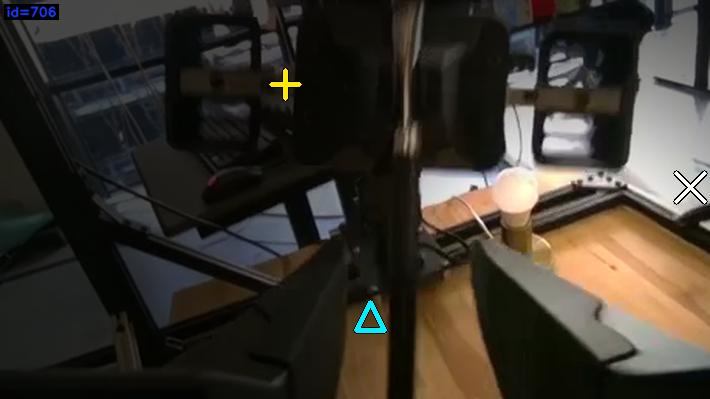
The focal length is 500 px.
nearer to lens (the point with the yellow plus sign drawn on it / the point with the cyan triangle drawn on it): the point with the yellow plus sign drawn on it
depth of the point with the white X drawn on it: 217.8 centimetres
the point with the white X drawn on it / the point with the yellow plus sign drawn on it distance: 250.3 centimetres
